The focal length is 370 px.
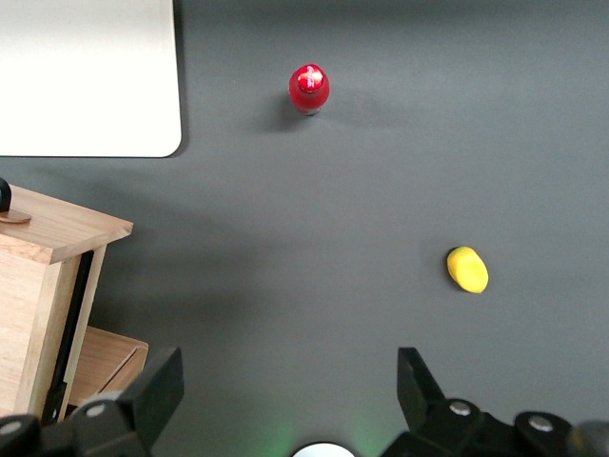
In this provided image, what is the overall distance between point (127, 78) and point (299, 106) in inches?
11.00

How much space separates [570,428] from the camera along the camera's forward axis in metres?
0.097

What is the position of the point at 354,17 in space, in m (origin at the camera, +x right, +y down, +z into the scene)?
(0.068, -0.316, 0.544)

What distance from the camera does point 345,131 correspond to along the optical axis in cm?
57.8

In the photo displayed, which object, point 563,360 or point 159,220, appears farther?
point 563,360

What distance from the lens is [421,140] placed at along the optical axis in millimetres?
584

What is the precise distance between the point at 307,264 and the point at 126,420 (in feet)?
1.702

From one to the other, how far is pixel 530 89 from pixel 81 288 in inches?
26.76

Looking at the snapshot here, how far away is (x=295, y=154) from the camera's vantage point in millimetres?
583

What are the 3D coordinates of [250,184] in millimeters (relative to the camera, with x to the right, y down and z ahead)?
(-93, -72, 591)

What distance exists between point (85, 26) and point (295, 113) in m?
0.333

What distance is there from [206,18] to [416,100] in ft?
1.112

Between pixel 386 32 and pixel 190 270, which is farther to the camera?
pixel 190 270

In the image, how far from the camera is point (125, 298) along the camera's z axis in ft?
2.053

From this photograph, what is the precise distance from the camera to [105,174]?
22.86 inches

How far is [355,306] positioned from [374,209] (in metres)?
0.172

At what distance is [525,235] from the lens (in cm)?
62.2

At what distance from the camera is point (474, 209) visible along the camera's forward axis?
0.610m

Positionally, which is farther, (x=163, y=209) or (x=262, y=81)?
(x=163, y=209)

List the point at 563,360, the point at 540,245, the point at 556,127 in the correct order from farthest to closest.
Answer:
the point at 563,360 > the point at 540,245 > the point at 556,127

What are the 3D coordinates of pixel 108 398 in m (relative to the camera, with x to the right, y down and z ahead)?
(-0.062, 0.053, 0.113)

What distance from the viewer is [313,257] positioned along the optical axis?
619 mm

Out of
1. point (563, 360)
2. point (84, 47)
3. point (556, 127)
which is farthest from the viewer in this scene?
point (563, 360)
